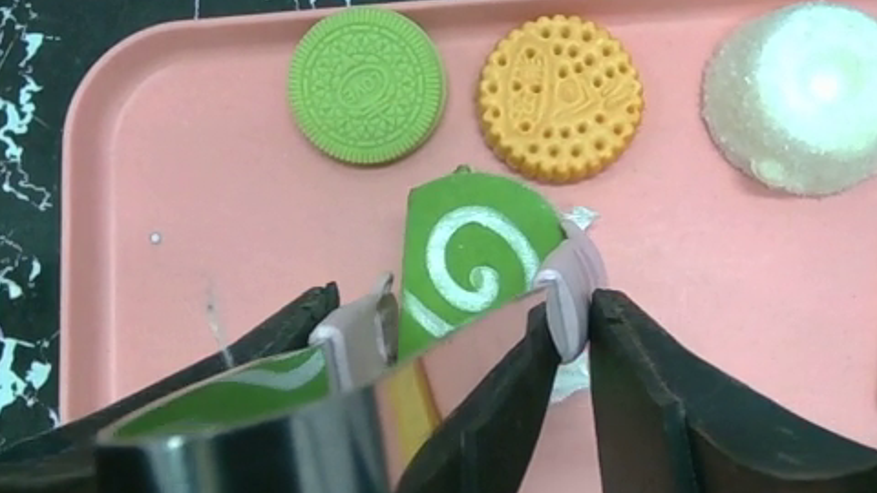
**To centre the pink tray at (755, 269) by extending the frame, which side should I extend, right or left?**
Right.

**After mirroring the image left-to-right, is the pink tray at (755, 269) on the left or right side?**
Left.

